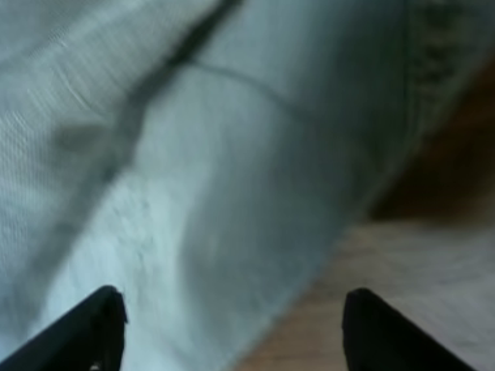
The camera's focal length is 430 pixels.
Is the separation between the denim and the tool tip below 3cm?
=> nope
